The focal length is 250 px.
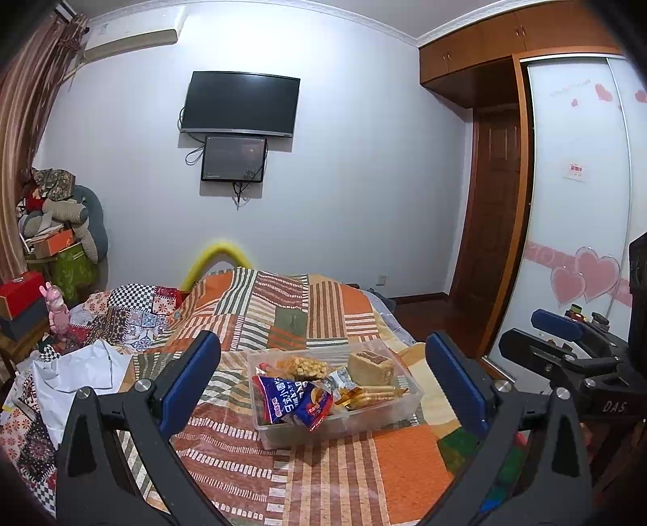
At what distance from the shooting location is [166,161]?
1.254 metres

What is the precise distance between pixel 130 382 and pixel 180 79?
171.5 cm

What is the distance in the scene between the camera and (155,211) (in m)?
1.316

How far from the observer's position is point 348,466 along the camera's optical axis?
0.835ft

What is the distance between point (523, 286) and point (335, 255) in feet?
4.315

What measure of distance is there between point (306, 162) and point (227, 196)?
56.4 cm

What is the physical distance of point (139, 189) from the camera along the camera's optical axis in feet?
4.048

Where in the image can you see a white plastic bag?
(77,374)

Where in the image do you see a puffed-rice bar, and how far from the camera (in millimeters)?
[305, 366], 377 millimeters

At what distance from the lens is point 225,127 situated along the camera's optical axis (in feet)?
4.151

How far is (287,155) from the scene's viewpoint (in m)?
1.520

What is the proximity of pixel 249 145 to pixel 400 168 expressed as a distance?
1166 mm

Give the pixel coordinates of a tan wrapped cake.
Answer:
(370, 366)

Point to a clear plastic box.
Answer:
(409, 405)

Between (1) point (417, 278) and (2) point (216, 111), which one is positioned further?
(1) point (417, 278)

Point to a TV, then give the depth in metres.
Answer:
(242, 103), 1.251 metres

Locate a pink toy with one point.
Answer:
[59,312]

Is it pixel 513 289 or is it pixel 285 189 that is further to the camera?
pixel 285 189

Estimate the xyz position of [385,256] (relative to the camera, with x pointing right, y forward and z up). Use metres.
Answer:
(0.500, 2.014, 0.040)

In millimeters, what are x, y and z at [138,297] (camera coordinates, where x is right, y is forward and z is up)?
(-796, 836, -154)

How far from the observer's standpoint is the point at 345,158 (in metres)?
1.652

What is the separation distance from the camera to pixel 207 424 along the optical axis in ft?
0.958

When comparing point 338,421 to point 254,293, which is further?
point 254,293
